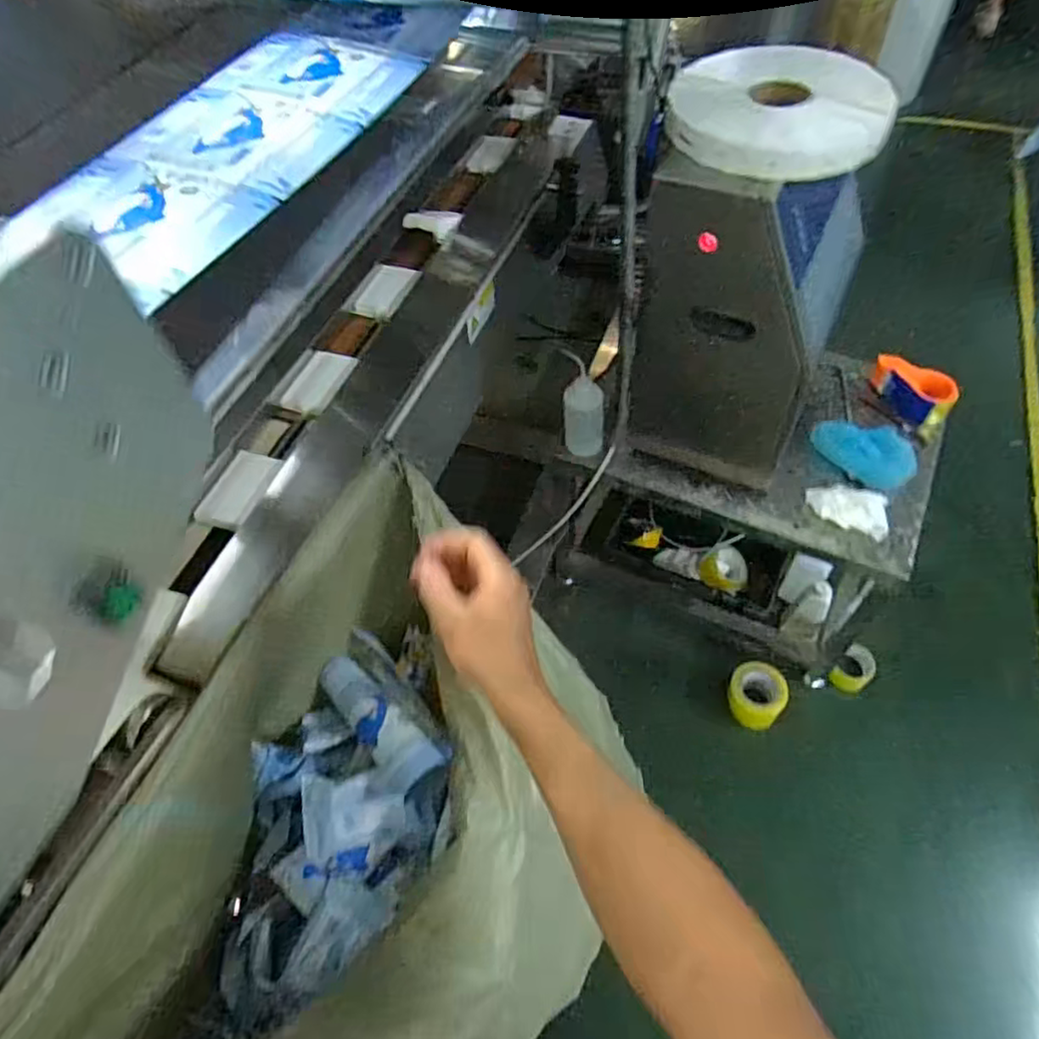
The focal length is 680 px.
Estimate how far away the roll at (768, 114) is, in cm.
89.4
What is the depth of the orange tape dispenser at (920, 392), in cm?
135.3
